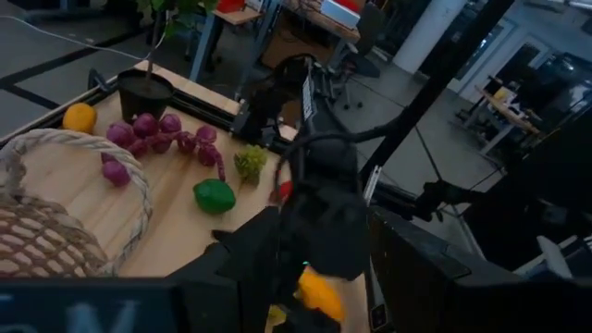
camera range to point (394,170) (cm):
321.6
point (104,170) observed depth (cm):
54.6
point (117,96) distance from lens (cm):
76.4
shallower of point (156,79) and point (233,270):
point (233,270)
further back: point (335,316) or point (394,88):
point (394,88)
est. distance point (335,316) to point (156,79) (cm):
67.3
